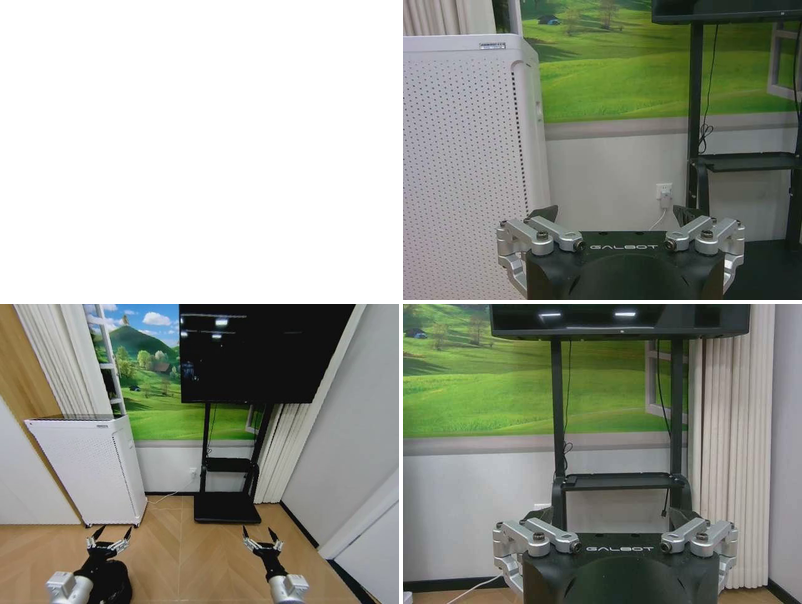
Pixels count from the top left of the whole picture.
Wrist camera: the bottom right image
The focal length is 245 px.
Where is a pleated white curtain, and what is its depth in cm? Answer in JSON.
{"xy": [727, 442], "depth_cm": 107.3}
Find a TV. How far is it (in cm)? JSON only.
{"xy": [618, 319], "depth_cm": 88.6}
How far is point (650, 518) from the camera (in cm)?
125.3
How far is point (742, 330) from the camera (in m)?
0.91
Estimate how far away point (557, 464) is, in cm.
106.0
